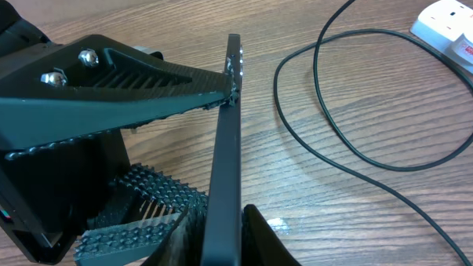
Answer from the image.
Query: How far are the pincers' tips from the charger located at (446, 26) (centimetres)? Tell me briefly.
Result: 38.3 centimetres in a straight line.
